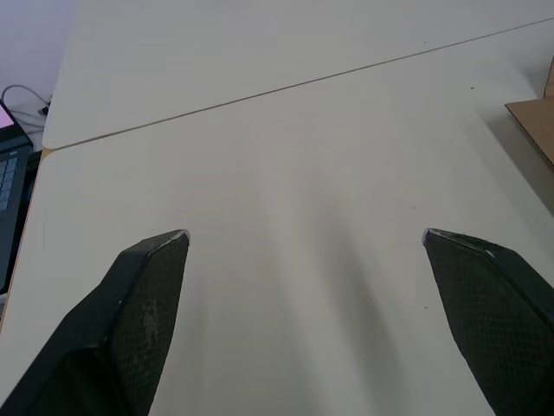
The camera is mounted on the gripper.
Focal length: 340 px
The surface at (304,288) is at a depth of 17 centimeters.
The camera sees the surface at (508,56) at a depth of 26 centimeters.
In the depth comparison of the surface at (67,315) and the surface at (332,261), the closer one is the surface at (67,315).
